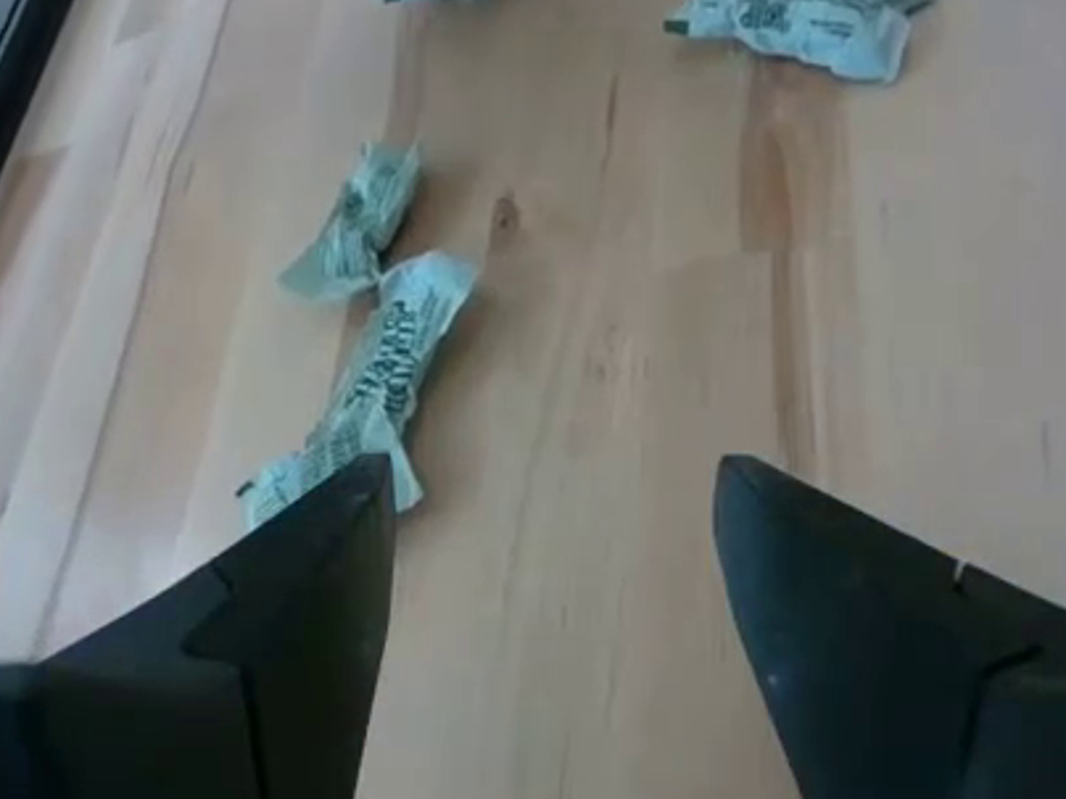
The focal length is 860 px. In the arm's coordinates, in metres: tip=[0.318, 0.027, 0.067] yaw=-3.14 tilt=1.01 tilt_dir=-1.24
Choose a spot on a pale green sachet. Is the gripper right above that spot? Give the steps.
Pale green sachet: at (808, 14)
Where the gripper would land: (697, 617)
Offset right in the picture: about 0.048 m
Offset up in the picture: about 0.122 m
Picture right, in the arm's axes = (cos(yaw), sin(yaw)) = (cos(-3.14), sin(-3.14)) = (-1.000, -0.002)
Picture up, in the arm's axes = (-sin(yaw), cos(yaw)) = (0.002, -1.000)
Move = offset right * picture right + offset up * picture up = 0.048 * (-1.000, -0.002) + 0.122 * (0.002, -1.000) = (-0.048, -0.122) m
New position = tip + move = (0.318, 0.027) + (-0.048, -0.122) = (0.270, -0.095) m
Length of the move = sqrt((-0.048)^2 + (-0.122)^2) = 0.131 m
Lined up (within 0.02 m)? 0.131 >= 0.02, so no
